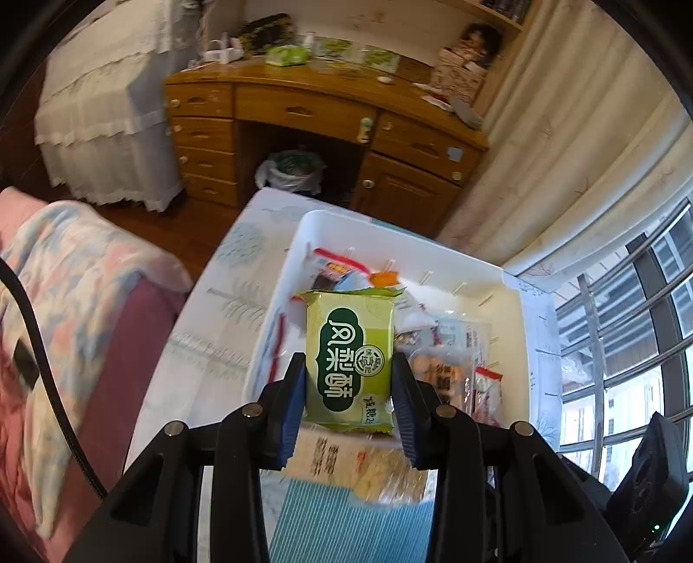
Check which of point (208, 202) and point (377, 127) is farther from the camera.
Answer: point (208, 202)
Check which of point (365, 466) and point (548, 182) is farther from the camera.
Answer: point (548, 182)
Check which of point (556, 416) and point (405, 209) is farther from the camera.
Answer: point (405, 209)
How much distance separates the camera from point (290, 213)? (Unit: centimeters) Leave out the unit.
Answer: 42.4
